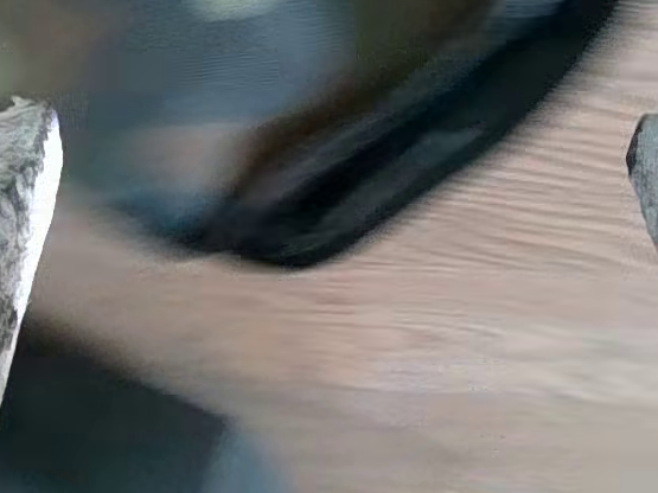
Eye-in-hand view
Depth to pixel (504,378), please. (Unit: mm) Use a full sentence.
The depth of pixel (504,378) is 564 mm.
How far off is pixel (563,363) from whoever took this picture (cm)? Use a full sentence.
The distance from the camera to pixel (563,363) is 54.3 cm.
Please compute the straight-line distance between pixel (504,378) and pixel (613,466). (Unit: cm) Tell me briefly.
Straight-line distance, pixel (504,378) to pixel (613,466): 12.7 cm.
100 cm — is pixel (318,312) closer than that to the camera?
yes
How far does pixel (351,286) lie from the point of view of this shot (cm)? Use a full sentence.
Along the camera's viewing axis, pixel (351,286) is 52.8 cm out.
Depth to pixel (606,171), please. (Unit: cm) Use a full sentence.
In camera coordinates, pixel (606,171) has a depth of 43.0 cm.
